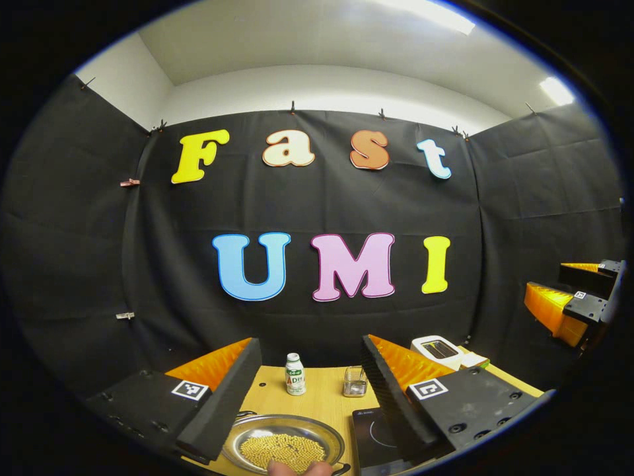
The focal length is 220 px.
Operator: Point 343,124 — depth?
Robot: The camera depth at point 343,124 is 93.1 centimetres.
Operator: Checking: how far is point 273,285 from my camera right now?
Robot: Looking through the camera, point 273,285 is about 81.8 centimetres away.
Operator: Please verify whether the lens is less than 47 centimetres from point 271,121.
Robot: nope
